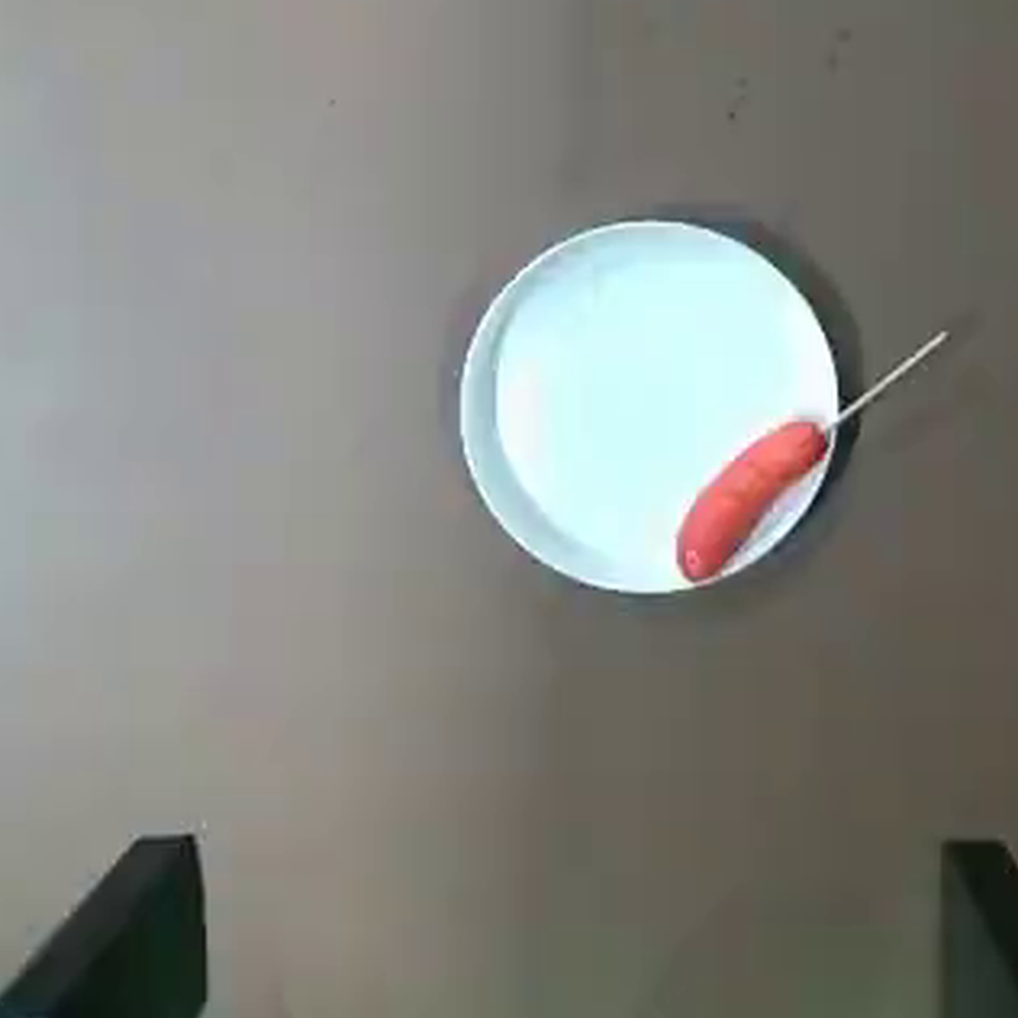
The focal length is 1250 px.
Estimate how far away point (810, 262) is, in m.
0.61
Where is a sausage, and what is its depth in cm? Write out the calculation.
Position in the image: (784, 455)
Opposite edges: (679, 566), (814, 419)
Apparent size = √((814 − 679)² + (566 − 419)²) = 200 px
Real size ≈ 9.7 cm
Depth = focal length × real size ÷ apparent size = 1250 × 9.7 ÷ 200 = 60.6 cm
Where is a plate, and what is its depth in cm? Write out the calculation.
Position in the image: (649, 346)
Opposite edges: (514, 536), (751, 251)
Apparent size = √((751 − 514)² + (536 − 251)²) = 371 px
Real size ≈ 18.2 cm
Depth = focal length × real size ÷ apparent size = 1250 × 18.2 ÷ 371 = 61.3 cm
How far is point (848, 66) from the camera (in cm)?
59.7
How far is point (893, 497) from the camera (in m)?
0.64
